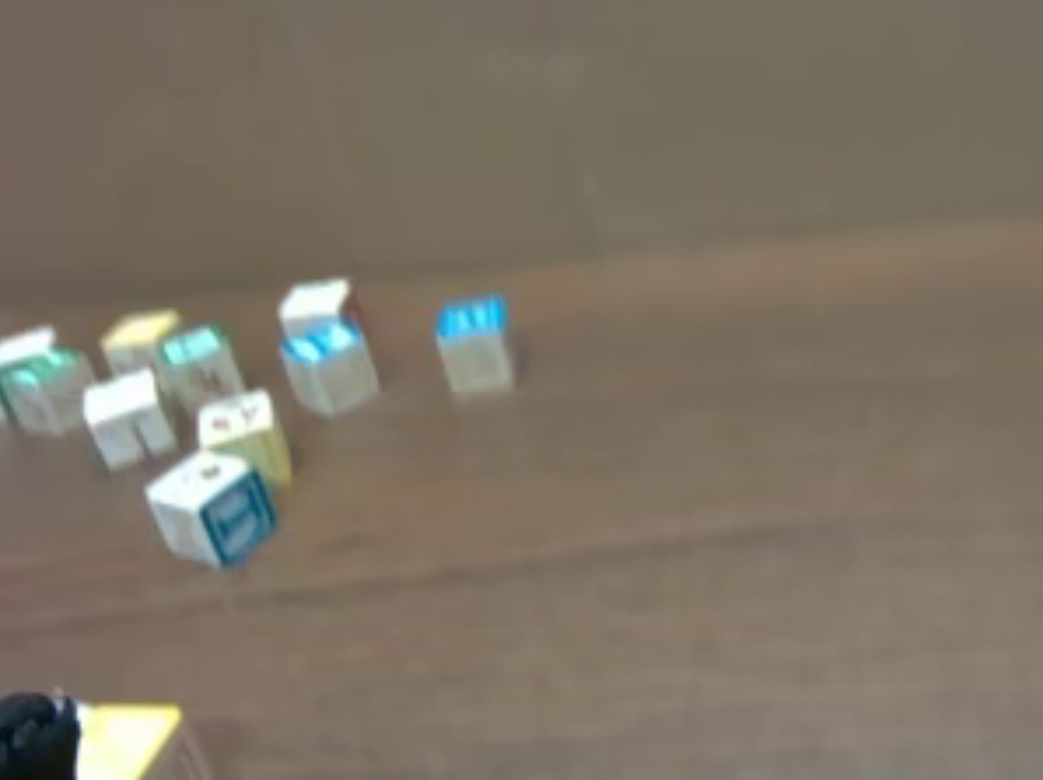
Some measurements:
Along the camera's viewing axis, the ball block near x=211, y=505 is 42.3 centimeters out.
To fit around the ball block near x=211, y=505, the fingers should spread 4.0 centimeters.
